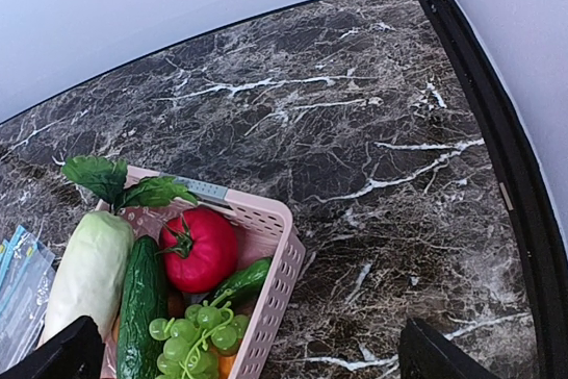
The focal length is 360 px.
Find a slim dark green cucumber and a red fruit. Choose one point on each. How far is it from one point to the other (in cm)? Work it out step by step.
Slim dark green cucumber: pixel (246, 283), depth ≈ 29.3 cm
Red fruit: pixel (198, 239), depth ≈ 30.6 cm
Difference in the image plane ≈ 5.5 cm
Depth difference = 30.6 - 29.3 = 1.3 cm
Straight-line distance = √(difference in the image plane² + depth difference²) = √(5.5² + 1.3²) = 5.7 cm
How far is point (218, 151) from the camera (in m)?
0.43
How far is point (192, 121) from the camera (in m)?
0.48
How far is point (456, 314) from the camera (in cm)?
24.9
